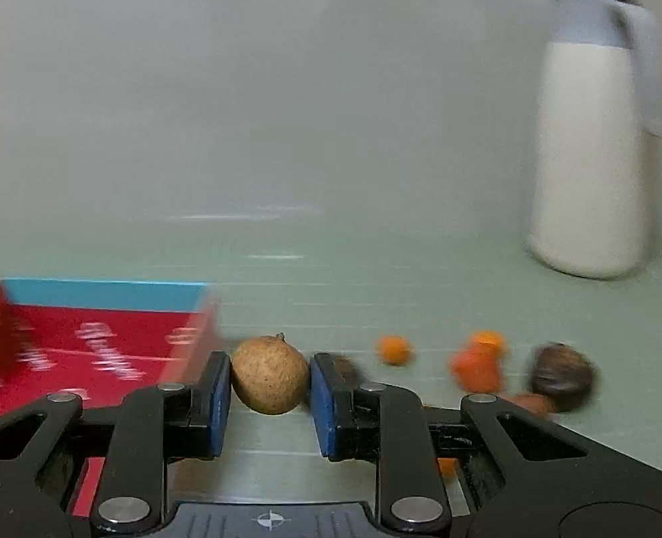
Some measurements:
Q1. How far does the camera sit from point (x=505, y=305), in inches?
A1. Roughly 15.2 in from the viewpoint.

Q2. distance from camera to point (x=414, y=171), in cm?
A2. About 52.6 cm.

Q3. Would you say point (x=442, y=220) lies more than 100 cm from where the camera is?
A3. No.

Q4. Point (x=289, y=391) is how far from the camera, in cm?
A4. Depth: 13.6 cm.

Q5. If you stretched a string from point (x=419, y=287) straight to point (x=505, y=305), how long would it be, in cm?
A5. Best guess: 7.5 cm.

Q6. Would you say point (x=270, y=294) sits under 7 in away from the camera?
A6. No.

